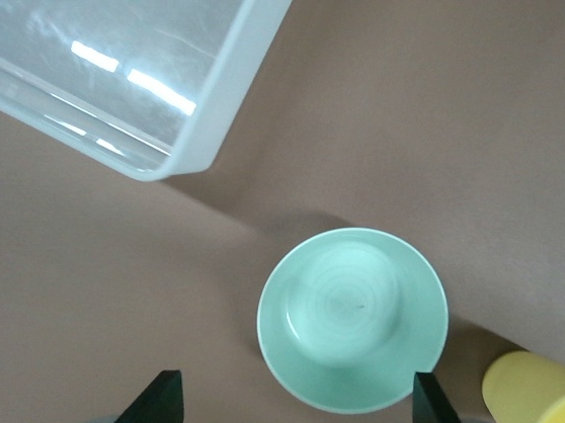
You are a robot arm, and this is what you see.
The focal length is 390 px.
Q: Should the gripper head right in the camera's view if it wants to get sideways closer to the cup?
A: yes
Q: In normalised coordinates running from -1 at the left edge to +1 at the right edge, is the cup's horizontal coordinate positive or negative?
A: positive
